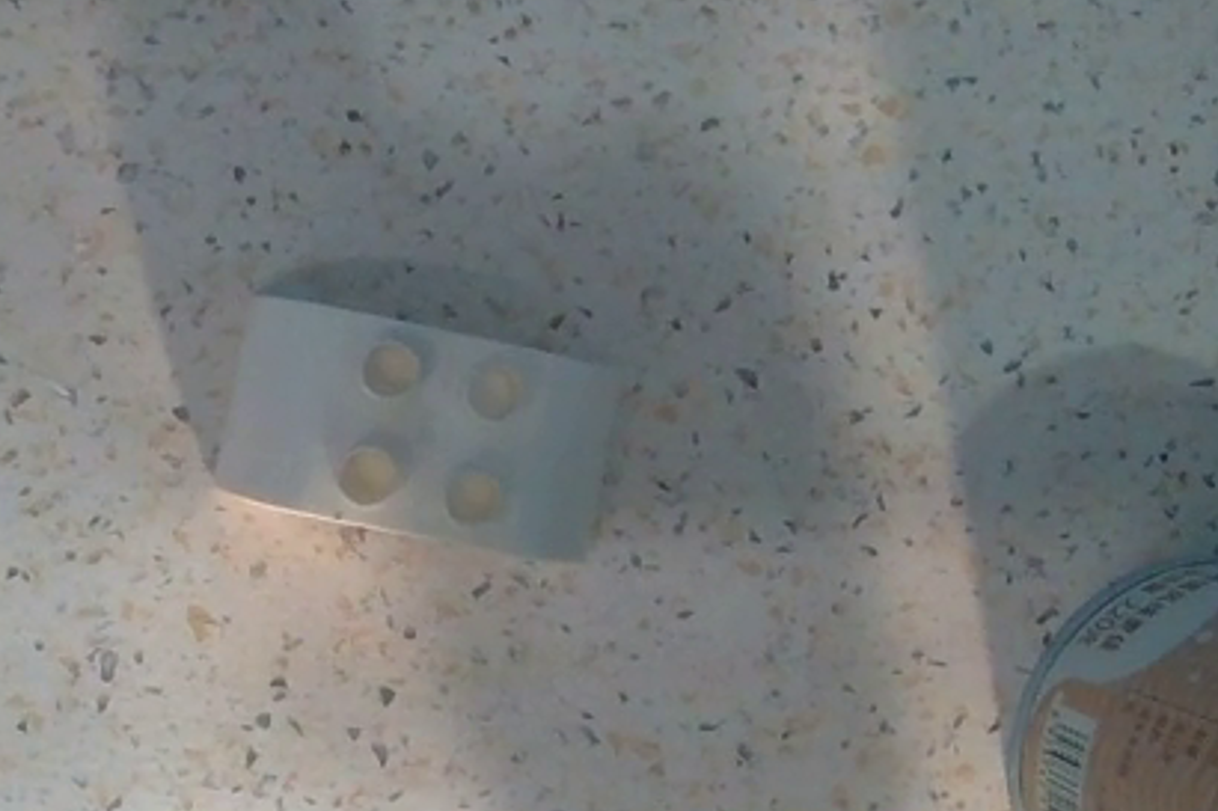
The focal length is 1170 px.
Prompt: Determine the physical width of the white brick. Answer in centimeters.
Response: The white brick: about 3.1 cm.

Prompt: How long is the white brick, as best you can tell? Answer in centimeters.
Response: It's about 6.1 cm long.

